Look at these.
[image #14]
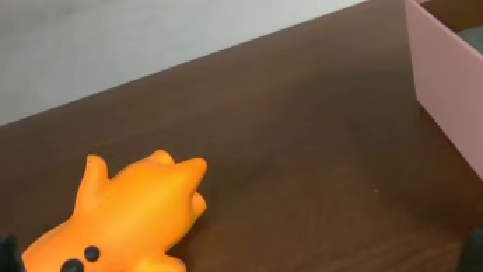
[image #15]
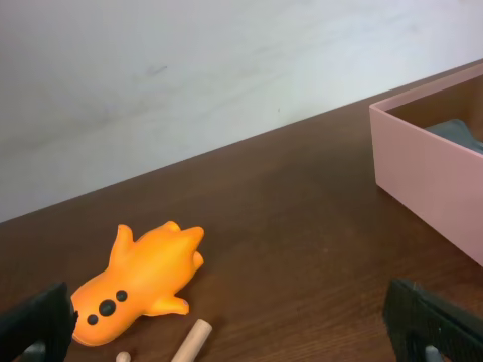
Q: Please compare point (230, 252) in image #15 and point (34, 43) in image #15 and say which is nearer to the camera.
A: Point (230, 252) in image #15
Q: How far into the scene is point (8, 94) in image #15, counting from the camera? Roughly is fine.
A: 536 millimeters
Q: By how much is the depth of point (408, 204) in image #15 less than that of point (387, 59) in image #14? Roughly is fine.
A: 132 millimeters
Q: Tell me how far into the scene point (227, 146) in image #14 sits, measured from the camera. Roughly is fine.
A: 439 millimeters
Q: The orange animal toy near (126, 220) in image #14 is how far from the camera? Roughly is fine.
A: 312 millimeters
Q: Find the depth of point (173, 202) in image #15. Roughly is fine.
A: 508 millimeters
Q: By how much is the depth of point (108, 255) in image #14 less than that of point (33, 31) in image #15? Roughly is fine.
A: 198 millimeters
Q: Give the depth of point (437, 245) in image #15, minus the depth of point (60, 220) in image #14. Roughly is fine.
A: -126 millimeters
